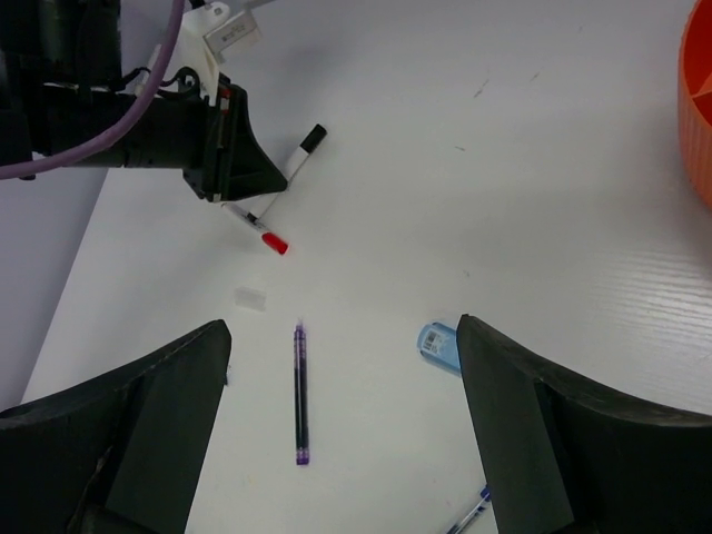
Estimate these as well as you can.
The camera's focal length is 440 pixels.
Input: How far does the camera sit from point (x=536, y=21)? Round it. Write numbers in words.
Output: thirty-five centimetres
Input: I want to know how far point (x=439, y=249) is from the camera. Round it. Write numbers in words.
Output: thirty-four centimetres
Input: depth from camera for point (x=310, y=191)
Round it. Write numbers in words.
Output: forty-four centimetres
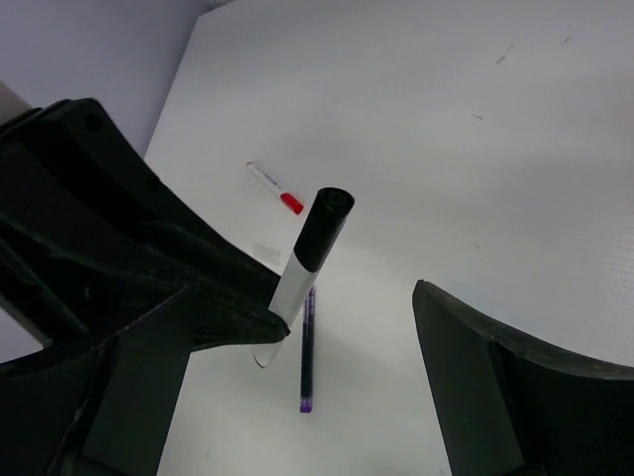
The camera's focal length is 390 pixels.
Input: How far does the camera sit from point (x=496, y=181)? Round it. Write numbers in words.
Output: twenty-eight centimetres
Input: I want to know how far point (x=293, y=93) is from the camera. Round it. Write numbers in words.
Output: forty-eight centimetres
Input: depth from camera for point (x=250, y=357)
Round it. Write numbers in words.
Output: forty centimetres
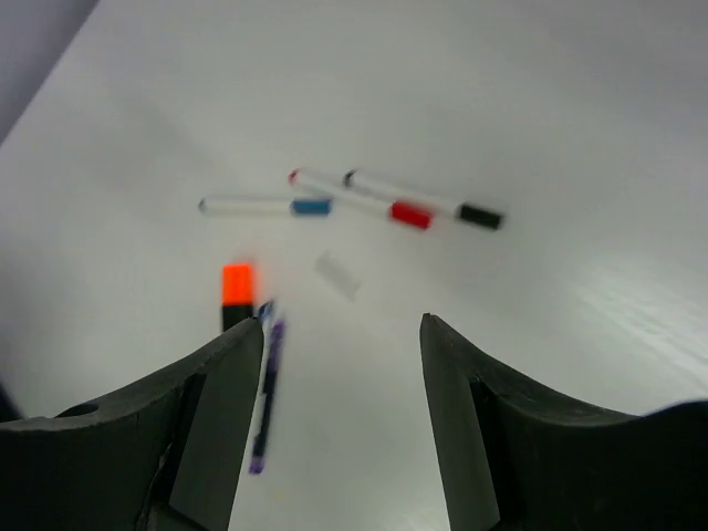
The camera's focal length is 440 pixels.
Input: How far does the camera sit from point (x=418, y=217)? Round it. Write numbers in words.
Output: thirty-one centimetres
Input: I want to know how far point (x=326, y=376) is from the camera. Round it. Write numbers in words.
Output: thirty-two centimetres
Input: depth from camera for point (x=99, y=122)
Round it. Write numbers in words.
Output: forty-five centimetres
